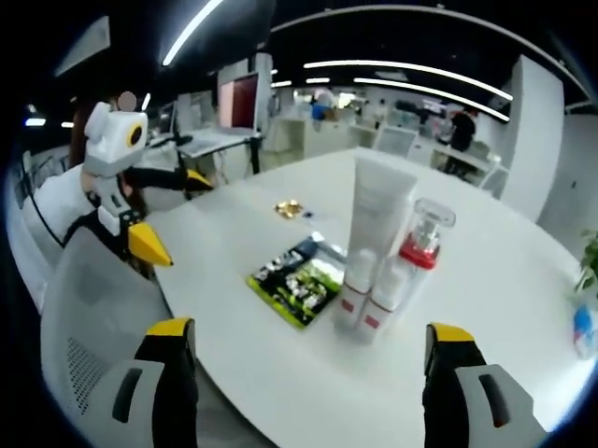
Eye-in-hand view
From the lens, the point at 208,125 is about 350.4cm away.
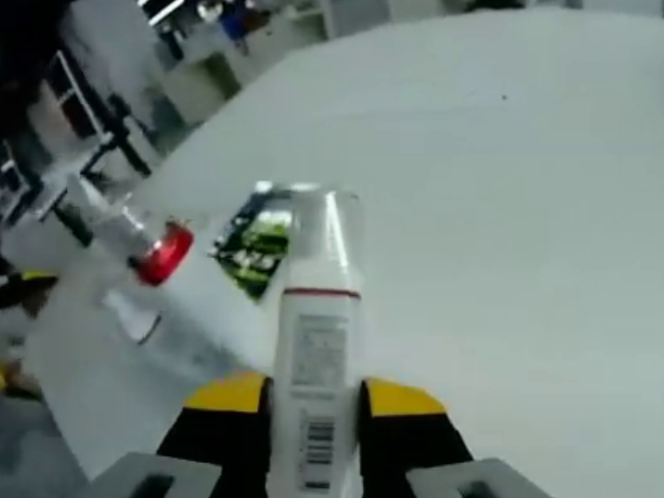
From the lens, the point at 172,409 is about 24.5cm away.
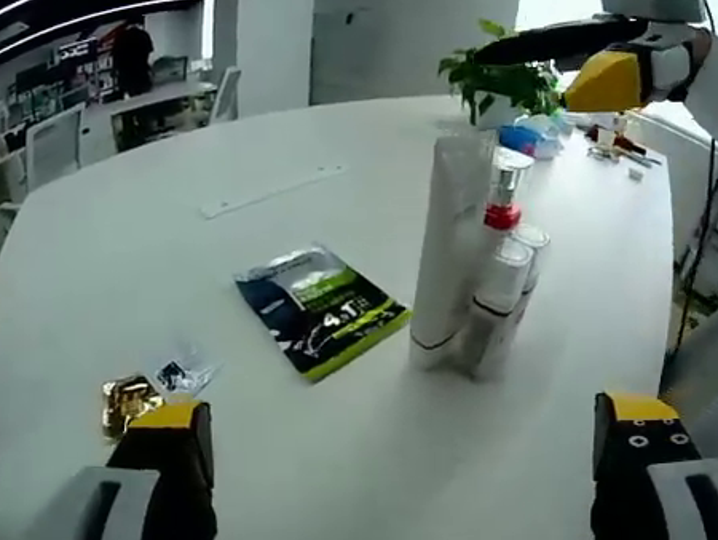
From the lens, the point at 386,363 is about 27.6cm away.
